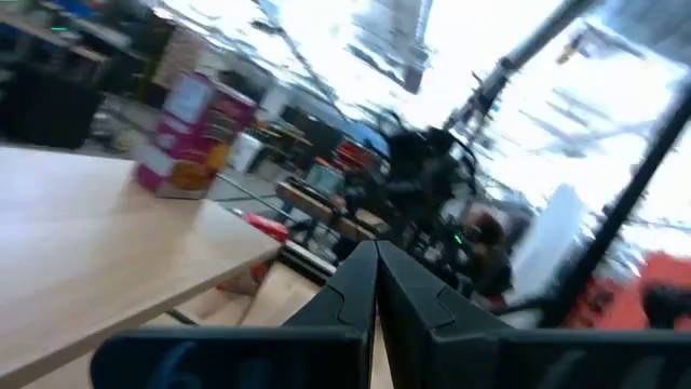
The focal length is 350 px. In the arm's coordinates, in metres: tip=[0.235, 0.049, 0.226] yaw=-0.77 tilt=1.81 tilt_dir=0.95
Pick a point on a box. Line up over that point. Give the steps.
Box: at (207, 113)
Spot straight below the gripper: below the picture
Error right in the picture ≈ -0.171 m
Error up in the picture ≈ 0.237 m
Picture right, in the arm's axes = (cos(yaw), sin(yaw)) = (cos(-0.77), sin(-0.77)) = (0.718, -0.696)
Picture up, in the arm's axes = (-sin(yaw), cos(yaw)) = (0.696, 0.718)
Move = error right × picture right + error up × picture up = -0.171 × (0.718, -0.696) + 0.237 × (0.696, 0.718) = (0.042, 0.289) m
Target = tip + move = (0.235, 0.049) + (0.042, 0.289) = (0.277, 0.338) m
Distance to move = √(0.042² + 0.289²) = 0.292 m
Lined up to begin with (within 0.02 m)? 0.292 ≥ 0.02, so no
